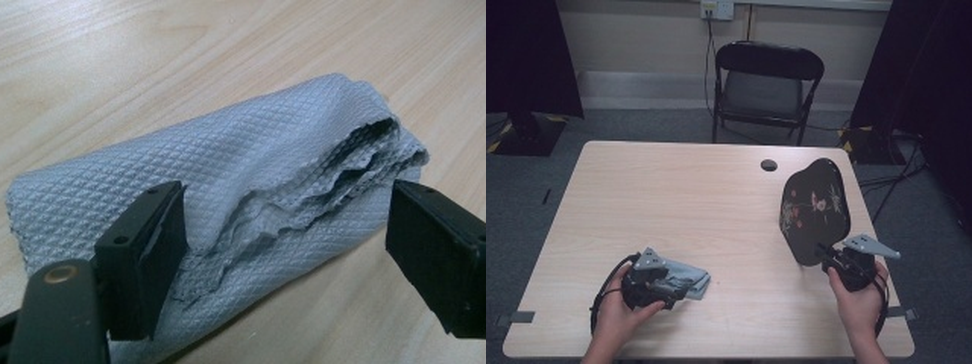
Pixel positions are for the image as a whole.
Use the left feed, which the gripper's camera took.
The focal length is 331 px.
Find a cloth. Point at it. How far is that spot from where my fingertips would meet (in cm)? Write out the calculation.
Where the fingertips would meet: pixel (283, 203), depth ≈ 11.4 cm
Cloth: pixel (252, 165), depth ≈ 11.6 cm
Ahead = object depth - fingertip depth = 11.6 - 11.4 = 0.2 cm
Right of the fingertips ≈ -1.0 cm
Down from the fingertips ≈ -1.3 cm
Distance = √(ahead² + right² + down²) = √(0.2² + (-1.0)² + (-1.3)²) = 1.7 cm
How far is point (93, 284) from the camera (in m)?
0.061
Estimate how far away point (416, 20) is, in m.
0.194
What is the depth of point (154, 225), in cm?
7.3
